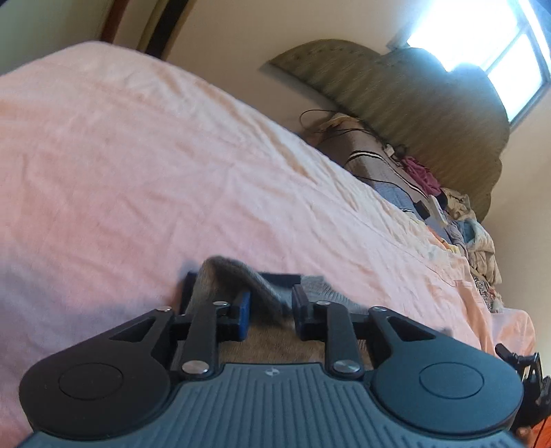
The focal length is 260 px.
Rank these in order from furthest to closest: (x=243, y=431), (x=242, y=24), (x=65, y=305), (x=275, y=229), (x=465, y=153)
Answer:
(x=465, y=153) > (x=242, y=24) > (x=275, y=229) > (x=65, y=305) > (x=243, y=431)

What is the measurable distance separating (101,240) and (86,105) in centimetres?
17.7

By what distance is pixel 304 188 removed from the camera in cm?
35.5

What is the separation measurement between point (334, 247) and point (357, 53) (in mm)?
995

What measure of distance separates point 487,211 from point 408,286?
6.754ft

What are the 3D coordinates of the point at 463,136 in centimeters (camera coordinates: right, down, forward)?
(113.1, -54.5, 114.0)

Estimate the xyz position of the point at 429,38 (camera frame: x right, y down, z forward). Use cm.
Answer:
(75.4, -91.5, 79.9)

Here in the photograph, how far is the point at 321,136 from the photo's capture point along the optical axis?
1.040 metres

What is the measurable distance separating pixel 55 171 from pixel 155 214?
10.0cm

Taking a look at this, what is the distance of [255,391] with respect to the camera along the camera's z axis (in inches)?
2.04

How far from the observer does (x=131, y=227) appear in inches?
6.91

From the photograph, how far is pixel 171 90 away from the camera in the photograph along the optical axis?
32.0 centimetres

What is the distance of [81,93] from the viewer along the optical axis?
0.211 meters

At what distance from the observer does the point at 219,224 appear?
0.756 ft

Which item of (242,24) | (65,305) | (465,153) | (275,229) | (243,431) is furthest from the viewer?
(465,153)

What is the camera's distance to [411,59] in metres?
0.860

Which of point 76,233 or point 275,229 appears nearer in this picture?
point 76,233

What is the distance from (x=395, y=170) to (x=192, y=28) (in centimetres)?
102.3

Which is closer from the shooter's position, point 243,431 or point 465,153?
point 243,431

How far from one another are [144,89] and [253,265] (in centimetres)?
27.9

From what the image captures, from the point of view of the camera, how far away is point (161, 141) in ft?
0.812

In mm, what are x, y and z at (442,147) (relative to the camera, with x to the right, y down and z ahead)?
(991, -477, 1209)

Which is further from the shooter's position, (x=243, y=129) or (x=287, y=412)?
(x=243, y=129)
